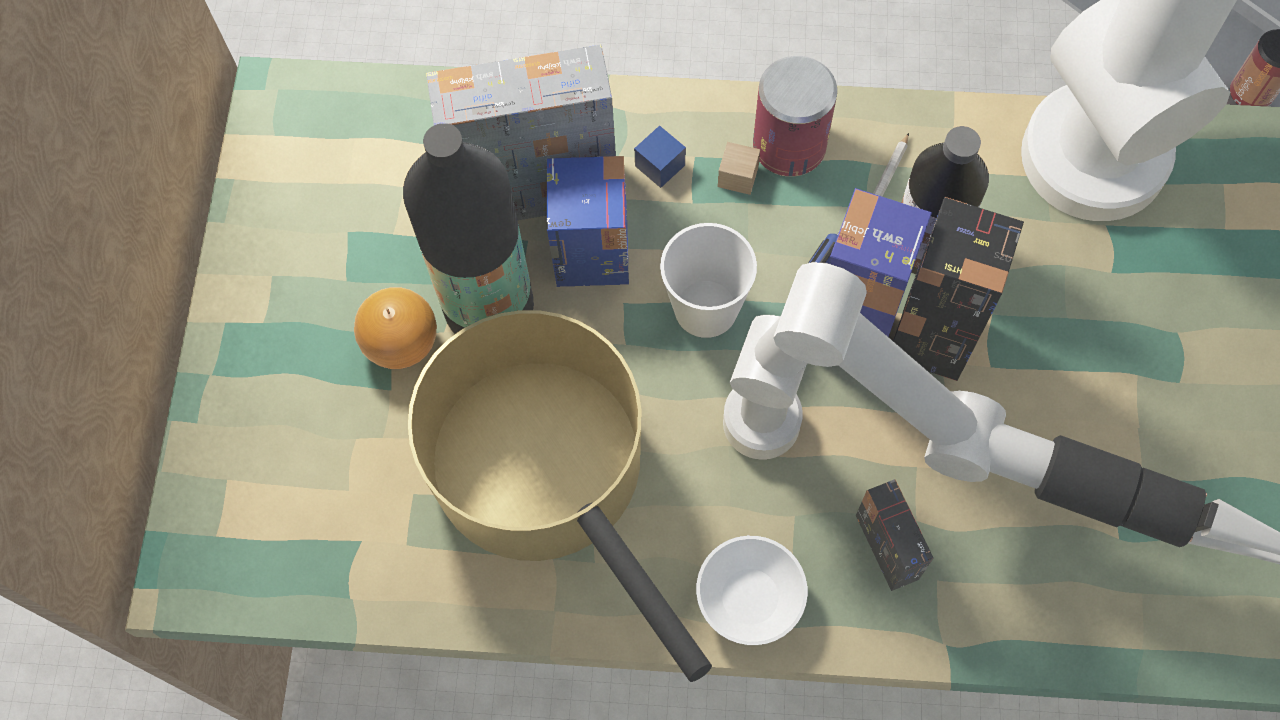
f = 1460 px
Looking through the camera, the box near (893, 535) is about 1.24 meters away.
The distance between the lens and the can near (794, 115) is 1.36 meters.
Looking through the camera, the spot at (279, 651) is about 1.86 meters away.
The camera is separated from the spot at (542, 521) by 1.33 meters.
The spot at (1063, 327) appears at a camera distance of 1.39 meters.
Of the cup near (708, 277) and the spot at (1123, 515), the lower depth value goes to the spot at (1123, 515).
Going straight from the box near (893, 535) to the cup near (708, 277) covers 0.32 meters.
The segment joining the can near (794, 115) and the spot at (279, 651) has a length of 0.98 meters.
